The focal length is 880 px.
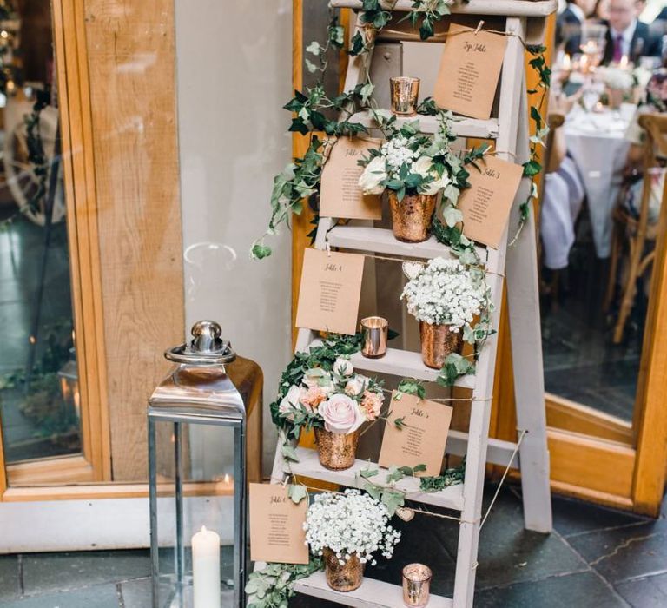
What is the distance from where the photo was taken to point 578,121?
381cm

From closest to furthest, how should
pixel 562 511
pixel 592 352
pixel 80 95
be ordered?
pixel 80 95 → pixel 562 511 → pixel 592 352

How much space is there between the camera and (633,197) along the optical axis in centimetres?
371

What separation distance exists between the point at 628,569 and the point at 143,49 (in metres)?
2.02

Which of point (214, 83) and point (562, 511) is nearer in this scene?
point (214, 83)

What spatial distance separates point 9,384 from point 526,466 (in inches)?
61.5

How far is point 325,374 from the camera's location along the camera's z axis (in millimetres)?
1931

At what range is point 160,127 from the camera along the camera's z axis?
2.41 meters

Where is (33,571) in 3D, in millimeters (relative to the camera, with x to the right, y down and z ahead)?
(-853, 759, 2500)

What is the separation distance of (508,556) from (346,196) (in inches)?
50.6

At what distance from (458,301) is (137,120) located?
1.08 metres

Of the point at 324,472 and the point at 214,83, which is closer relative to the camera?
the point at 324,472

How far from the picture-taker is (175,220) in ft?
8.13

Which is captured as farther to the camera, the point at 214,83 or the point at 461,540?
the point at 214,83

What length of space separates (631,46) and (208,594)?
9.62ft

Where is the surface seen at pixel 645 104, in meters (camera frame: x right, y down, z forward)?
(1.31, -0.84, 3.69)

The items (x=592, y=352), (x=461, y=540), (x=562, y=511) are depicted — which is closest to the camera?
(x=461, y=540)

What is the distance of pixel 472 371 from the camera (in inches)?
75.2

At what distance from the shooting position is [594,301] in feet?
12.9

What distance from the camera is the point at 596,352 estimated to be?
3709mm

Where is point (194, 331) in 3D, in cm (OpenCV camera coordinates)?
(-32, 6, 205)

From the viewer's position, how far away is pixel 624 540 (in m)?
2.73

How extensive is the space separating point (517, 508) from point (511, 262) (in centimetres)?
98
